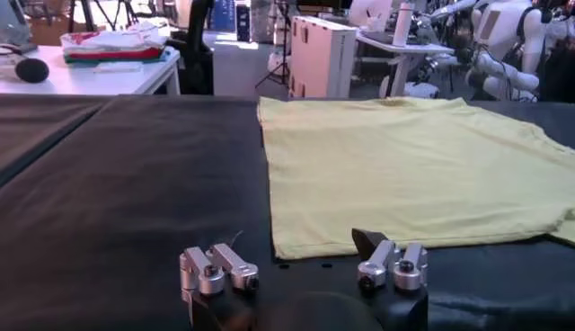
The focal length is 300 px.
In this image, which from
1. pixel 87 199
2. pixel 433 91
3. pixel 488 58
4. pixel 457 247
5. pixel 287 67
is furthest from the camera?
pixel 287 67

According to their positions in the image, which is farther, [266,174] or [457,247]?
[266,174]

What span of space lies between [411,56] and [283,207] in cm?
149.3

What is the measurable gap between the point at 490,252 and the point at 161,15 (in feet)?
25.005

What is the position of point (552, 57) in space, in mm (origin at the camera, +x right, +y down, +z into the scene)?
(2262, -932, 2497)

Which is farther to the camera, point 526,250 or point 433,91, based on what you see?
point 433,91

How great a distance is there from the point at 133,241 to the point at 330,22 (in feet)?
4.590

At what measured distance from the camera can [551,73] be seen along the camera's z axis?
8.347 feet

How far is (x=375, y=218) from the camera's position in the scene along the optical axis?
358mm

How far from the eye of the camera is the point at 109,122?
0.553m

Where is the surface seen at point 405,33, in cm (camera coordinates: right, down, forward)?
(58.5, -65.9, 145.6)

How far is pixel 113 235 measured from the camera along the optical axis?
0.313 meters

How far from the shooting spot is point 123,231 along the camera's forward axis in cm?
31.9

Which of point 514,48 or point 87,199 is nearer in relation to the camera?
point 87,199

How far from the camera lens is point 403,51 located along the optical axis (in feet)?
4.715

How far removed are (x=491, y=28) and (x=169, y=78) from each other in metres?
1.938

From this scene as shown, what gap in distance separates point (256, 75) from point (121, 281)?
3946 mm

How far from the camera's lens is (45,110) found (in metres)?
0.589

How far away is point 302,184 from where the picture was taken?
412 millimetres

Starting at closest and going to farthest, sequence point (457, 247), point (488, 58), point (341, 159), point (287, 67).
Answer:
1. point (457, 247)
2. point (341, 159)
3. point (488, 58)
4. point (287, 67)

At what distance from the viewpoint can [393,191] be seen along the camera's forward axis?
40.9 cm

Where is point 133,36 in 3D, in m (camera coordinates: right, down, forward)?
(-0.514, -0.432, 0.974)

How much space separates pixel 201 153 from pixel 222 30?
7.317 m
